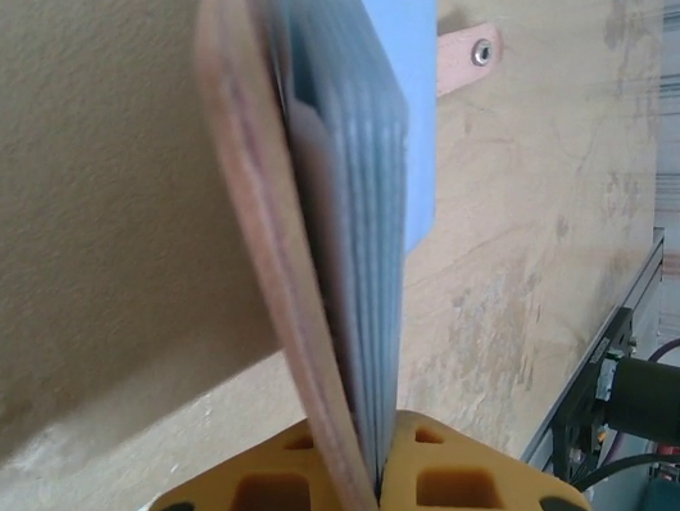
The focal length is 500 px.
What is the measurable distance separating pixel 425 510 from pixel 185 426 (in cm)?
8.1

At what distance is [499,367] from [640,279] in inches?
14.64

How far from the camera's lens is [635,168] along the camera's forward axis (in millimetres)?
471

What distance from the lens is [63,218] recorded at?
0.099 metres

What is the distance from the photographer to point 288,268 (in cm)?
4.7

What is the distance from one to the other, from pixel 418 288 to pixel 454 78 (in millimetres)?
82

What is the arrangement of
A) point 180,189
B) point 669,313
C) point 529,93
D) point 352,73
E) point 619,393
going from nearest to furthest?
1. point 352,73
2. point 180,189
3. point 529,93
4. point 619,393
5. point 669,313

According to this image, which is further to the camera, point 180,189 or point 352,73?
point 180,189

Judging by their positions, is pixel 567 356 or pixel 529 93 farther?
pixel 567 356

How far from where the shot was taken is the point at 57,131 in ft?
0.316

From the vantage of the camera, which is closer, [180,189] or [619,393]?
[180,189]

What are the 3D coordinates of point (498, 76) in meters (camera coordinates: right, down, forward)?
(0.075, -0.084, 0.232)

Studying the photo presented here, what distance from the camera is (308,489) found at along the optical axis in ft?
0.231

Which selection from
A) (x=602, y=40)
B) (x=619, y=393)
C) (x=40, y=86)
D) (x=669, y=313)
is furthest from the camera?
(x=669, y=313)

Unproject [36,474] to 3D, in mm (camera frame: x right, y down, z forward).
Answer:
(-60, 43, 100)

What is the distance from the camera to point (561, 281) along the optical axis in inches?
13.09

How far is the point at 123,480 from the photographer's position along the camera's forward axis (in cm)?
11.3

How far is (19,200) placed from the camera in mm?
93

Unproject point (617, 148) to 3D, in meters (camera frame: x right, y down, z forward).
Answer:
(0.235, -0.091, 0.412)

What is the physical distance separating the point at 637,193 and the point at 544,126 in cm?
27.2

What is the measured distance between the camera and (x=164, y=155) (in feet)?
0.370

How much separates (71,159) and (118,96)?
1.7 centimetres
